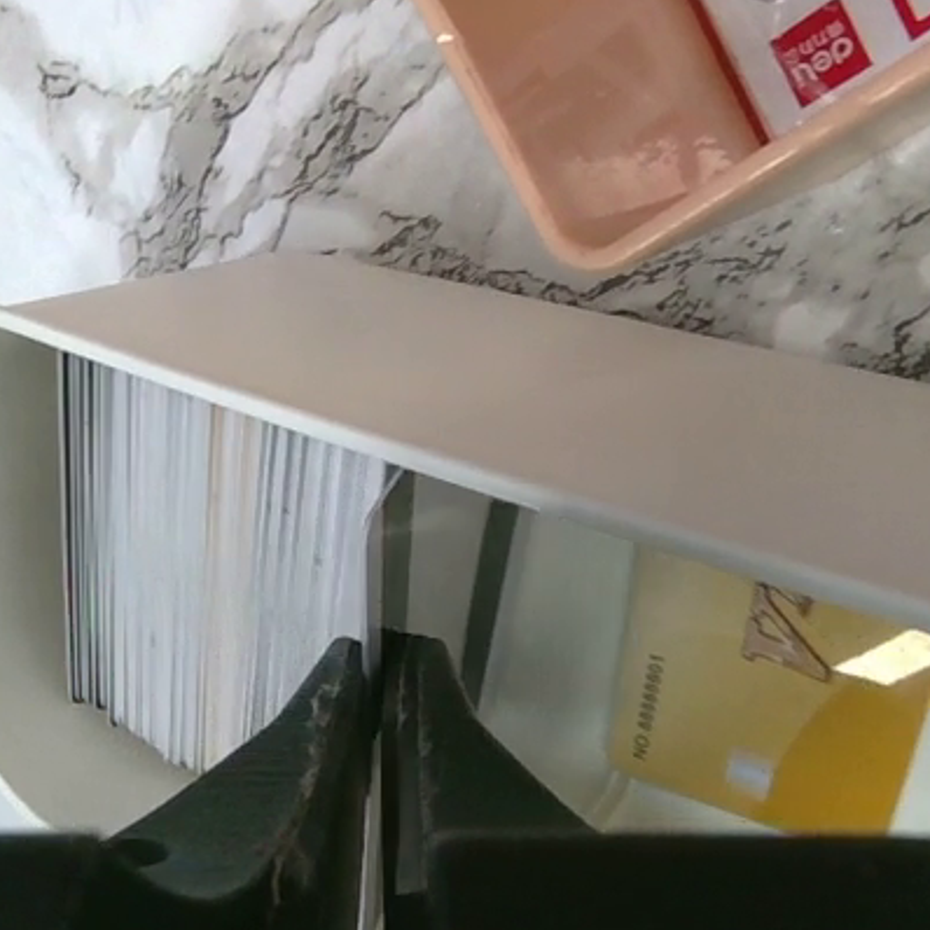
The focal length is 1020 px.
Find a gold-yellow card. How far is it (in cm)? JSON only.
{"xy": [774, 685], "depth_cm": 18.1}
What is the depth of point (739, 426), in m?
0.130
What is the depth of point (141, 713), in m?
0.191
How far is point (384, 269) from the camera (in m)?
0.199
